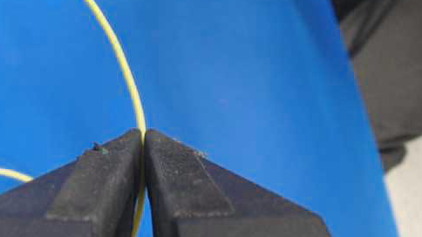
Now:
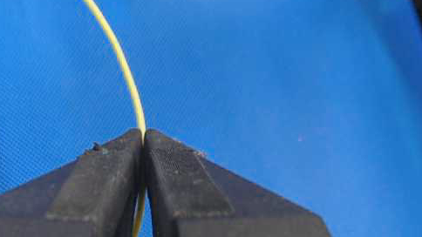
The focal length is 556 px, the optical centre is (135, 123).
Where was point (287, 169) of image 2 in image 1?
[204, 132]
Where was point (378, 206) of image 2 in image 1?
[286, 159]
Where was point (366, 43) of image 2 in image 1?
[279, 14]
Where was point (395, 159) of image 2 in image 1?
[303, 118]
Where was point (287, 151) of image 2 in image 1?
[205, 116]
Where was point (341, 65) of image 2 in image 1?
[255, 37]
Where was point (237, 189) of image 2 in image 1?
on the gripper
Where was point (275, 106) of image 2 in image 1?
[195, 77]
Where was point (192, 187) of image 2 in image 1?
on the gripper
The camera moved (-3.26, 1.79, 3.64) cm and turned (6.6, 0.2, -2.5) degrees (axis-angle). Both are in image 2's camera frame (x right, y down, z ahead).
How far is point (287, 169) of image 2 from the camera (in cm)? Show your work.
Match in image 1: (204, 132)
Lens distortion: small
Corrected for the turn = (204, 132) rotated by (-6.6, -0.2, 2.5) degrees = (201, 199)
Disparity in x = 201 - 287 = -86 px
Pixels from centre = 201 - 135 = 66 px
Depth = (focal length · move right - pixels from centre · move ahead) / disparity = (556 · (-3.26) - 66 · 3.64) / (-86) = (-1812.56 - 240.24) / (-86) = -2052.8 / (-86) = 23.9 cm
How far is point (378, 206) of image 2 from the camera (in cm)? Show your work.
Match in image 1: (286, 159)
Lens distortion: small
Corrected for the turn = (286, 159) rotated by (-6.6, -0.2, 2.5) degrees = (283, 231)
Disparity in x = 283 - 378 = -95 px
Pixels from centre = 283 - 135 = 148 px
Depth = (focal length · move right - pixels from centre · move ahead) / disparity = (556 · (-3.26) - 148 · 3.64) / (-95) = (-1812.56 - 538.72) / (-95) = -2351.28 / (-95) = 24.8 cm
